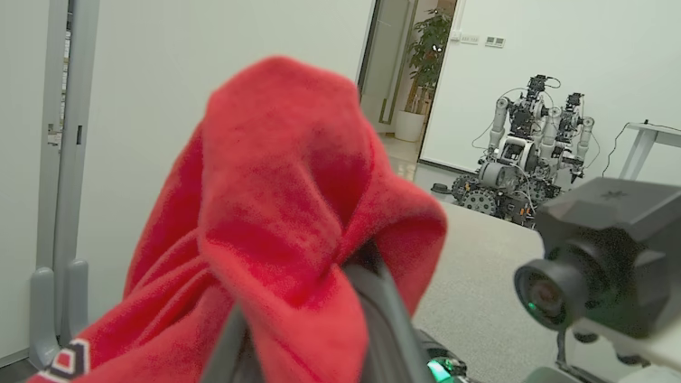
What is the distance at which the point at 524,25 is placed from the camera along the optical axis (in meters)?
4.02

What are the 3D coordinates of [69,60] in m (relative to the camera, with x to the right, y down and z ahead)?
(-0.457, -0.223, 0.701)

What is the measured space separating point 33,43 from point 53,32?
0.04 meters

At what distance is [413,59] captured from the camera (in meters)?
4.64

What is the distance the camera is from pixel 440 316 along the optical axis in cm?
65.3

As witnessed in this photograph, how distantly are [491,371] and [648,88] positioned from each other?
12.852ft

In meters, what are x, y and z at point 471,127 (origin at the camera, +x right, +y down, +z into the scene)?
(1.258, -0.615, 4.352)

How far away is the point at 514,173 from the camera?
2931mm

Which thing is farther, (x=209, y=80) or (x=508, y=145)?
(x=508, y=145)

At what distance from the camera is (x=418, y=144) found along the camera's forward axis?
476.9cm

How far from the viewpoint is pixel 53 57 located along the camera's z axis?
67.5cm

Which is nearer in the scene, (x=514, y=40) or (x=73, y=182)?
(x=73, y=182)

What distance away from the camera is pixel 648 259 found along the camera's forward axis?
104 millimetres

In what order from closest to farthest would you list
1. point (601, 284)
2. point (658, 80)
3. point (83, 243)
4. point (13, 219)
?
point (601, 284), point (13, 219), point (83, 243), point (658, 80)

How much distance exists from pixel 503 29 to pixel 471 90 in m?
0.60

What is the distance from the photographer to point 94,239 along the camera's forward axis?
832 mm

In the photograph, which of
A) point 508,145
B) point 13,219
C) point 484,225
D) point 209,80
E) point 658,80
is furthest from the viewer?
point 658,80

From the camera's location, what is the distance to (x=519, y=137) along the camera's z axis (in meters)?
3.05

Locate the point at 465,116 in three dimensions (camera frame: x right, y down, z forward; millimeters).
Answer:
(1204, -724, 4372)

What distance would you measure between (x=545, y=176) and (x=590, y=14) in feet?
5.08

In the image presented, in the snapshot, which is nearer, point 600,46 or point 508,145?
point 508,145

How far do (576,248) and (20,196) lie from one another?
2.700 ft

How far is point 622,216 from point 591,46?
4.35 meters
